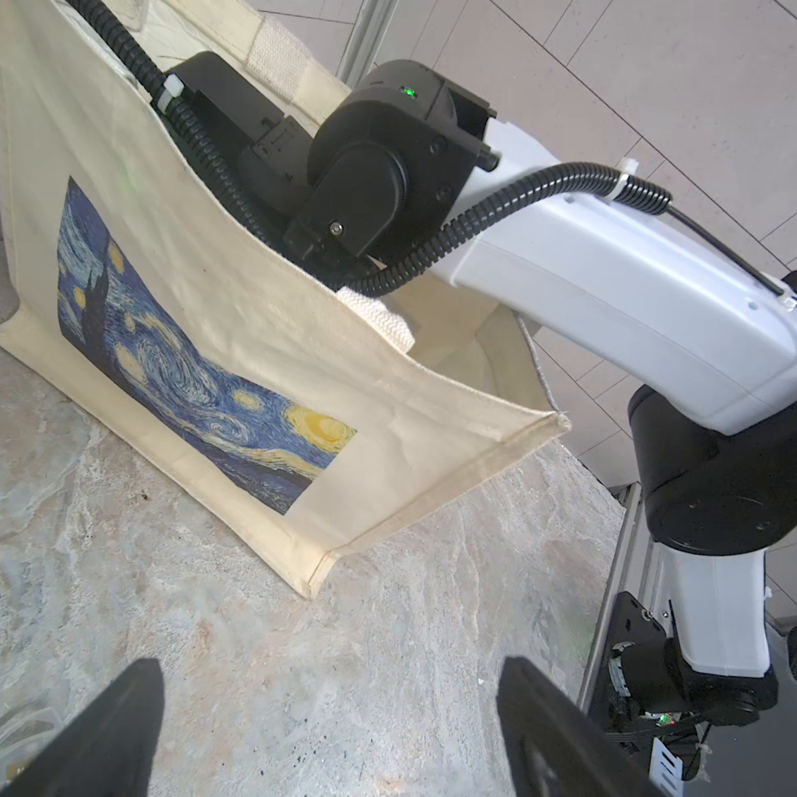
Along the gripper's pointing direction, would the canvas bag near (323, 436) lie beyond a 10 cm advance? yep
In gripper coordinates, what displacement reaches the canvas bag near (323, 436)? 0.6 cm left, 4.3 cm down and 17.4 cm forward
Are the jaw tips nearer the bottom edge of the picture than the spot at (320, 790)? nope
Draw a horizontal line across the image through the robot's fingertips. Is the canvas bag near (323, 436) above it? yep
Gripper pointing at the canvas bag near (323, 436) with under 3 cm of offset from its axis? nope
